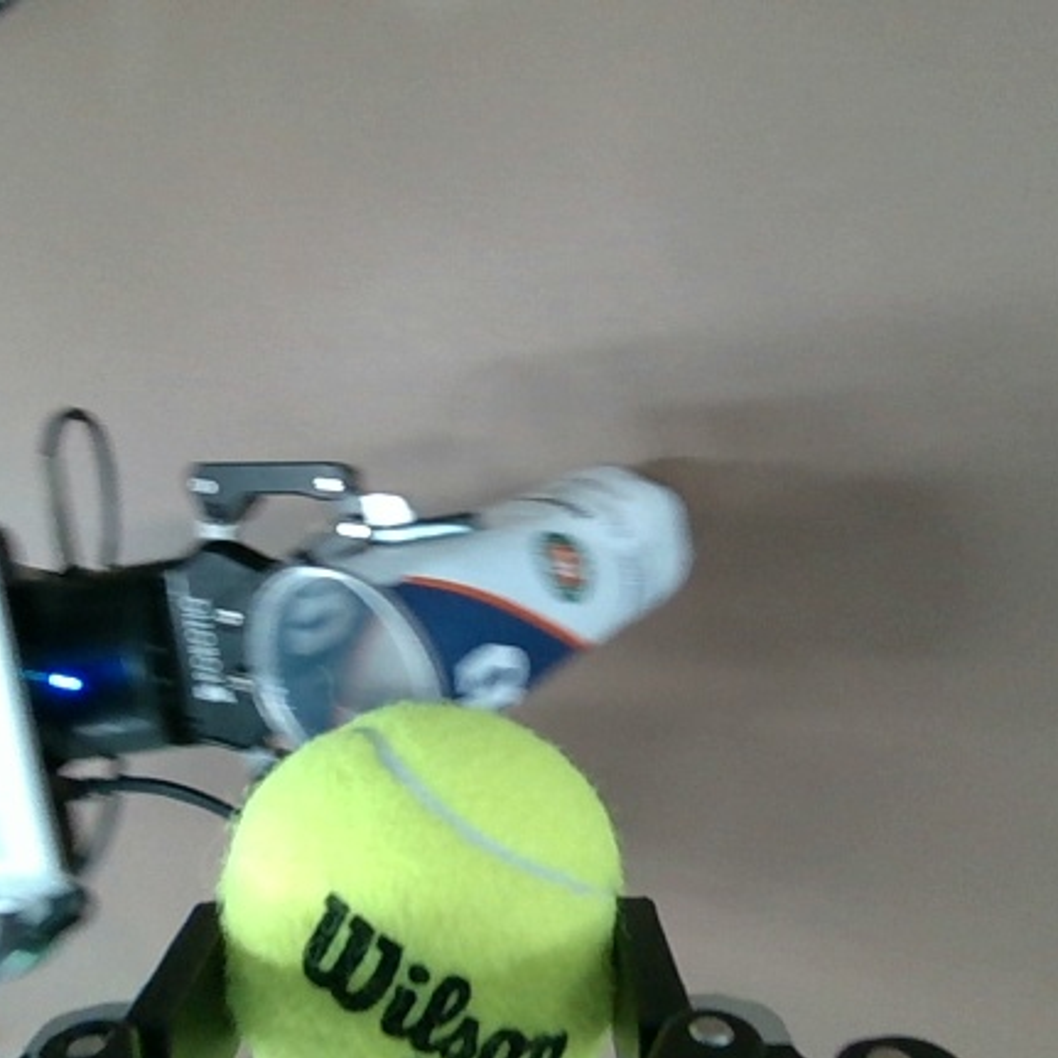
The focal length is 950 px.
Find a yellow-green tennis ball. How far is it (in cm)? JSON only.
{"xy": [423, 877], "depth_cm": 12.9}
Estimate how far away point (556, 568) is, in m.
0.338
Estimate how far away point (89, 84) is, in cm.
61.5
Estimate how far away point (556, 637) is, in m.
0.332
